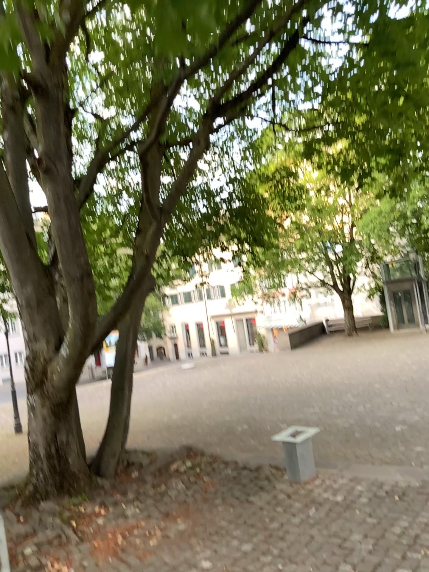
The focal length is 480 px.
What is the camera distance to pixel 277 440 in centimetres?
432

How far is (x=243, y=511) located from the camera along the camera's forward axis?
147 inches

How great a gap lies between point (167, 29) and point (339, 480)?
12.6ft

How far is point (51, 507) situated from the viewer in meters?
4.18

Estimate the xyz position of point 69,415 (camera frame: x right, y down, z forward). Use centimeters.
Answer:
(-138, 124, 451)

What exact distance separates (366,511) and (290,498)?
25.2 inches

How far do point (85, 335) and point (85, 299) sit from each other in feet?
1.12

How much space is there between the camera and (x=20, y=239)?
425cm

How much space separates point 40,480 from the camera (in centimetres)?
445

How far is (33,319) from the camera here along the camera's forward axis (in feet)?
14.1

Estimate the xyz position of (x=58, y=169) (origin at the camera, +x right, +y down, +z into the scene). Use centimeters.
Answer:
(-117, -85, 355)

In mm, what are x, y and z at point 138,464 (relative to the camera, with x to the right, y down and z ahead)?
(-793, 1862, 4918)

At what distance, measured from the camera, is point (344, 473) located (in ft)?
13.8

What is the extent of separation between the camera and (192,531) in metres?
3.56

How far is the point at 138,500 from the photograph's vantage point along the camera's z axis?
4203 millimetres
